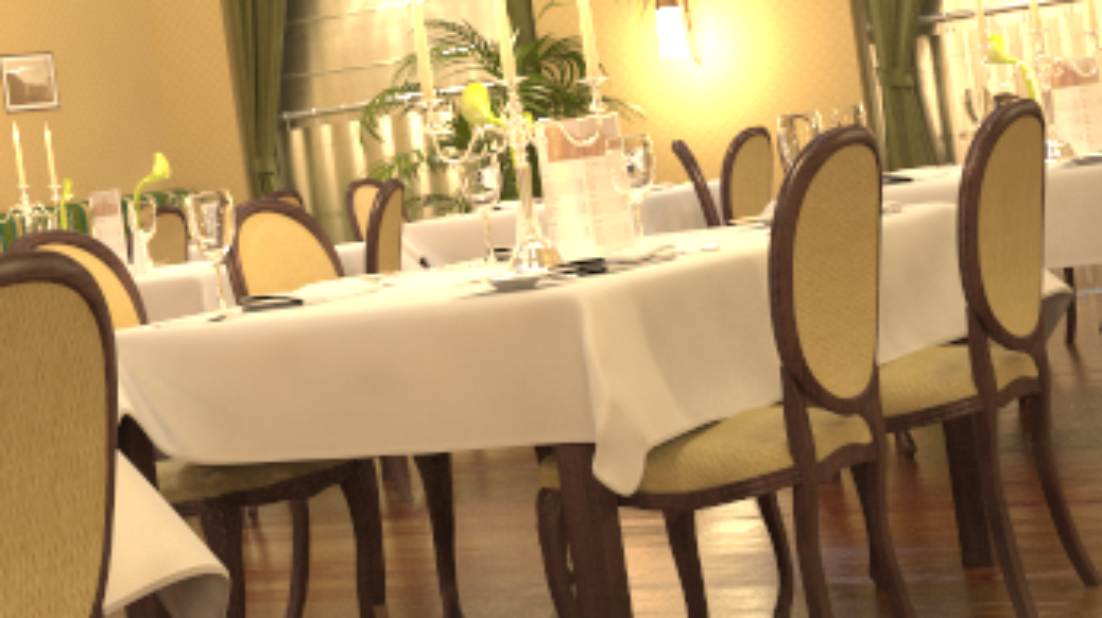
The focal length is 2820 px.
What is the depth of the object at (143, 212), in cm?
892.1
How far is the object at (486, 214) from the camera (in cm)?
592.3
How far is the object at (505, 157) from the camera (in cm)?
555.9
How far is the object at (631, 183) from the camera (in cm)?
512.1
